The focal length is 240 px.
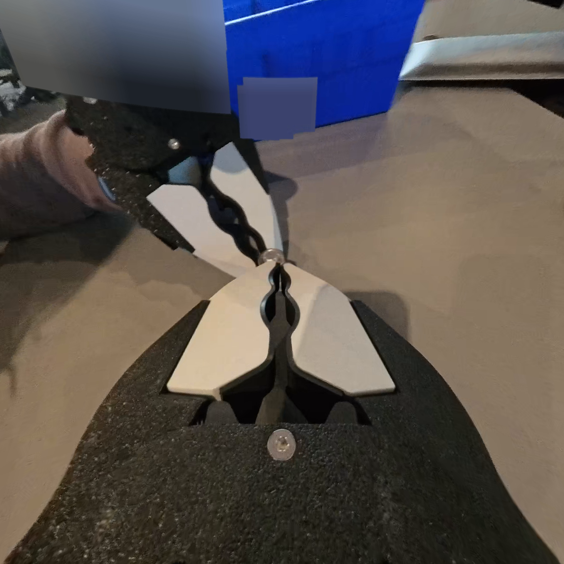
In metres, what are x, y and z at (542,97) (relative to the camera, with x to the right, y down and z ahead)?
(0.269, -0.191, 0.245)

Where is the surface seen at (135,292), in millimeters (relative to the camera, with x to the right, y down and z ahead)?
(-124, 9, 201)

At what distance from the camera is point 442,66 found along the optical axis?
281 millimetres

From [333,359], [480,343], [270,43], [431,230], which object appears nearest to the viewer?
[333,359]

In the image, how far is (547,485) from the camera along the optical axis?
0.350ft

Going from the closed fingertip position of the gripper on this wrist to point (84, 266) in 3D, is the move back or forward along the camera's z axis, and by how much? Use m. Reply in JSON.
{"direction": "forward", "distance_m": 0.083}

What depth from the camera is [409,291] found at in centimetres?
16.3

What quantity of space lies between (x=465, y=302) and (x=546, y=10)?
51.1 cm

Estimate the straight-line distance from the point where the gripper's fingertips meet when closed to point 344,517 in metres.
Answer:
0.115

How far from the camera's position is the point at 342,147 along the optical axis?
0.839 ft

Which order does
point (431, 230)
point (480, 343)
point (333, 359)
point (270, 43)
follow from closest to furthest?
point (333, 359) < point (480, 343) < point (431, 230) < point (270, 43)

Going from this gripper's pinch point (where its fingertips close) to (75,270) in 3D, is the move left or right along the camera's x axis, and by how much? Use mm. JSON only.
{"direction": "left", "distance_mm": 195}

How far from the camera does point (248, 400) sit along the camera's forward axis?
0.233 ft

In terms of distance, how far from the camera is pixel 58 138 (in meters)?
0.175

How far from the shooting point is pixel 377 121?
270 millimetres

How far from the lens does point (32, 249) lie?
0.251 m

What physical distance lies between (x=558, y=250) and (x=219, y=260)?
0.753 feet

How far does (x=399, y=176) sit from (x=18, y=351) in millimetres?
357

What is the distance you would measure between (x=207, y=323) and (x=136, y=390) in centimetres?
2.9

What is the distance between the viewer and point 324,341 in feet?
0.252

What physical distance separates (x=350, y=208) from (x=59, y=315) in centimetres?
26.7

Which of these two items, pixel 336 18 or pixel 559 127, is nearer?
pixel 336 18

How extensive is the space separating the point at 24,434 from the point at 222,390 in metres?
0.193

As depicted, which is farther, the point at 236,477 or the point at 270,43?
the point at 270,43

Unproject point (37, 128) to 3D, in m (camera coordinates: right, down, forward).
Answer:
(-0.187, -0.117, 0.181)

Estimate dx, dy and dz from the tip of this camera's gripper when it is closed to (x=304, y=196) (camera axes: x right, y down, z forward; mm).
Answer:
(22, -73, 85)

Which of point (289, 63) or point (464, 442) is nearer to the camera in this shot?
point (464, 442)
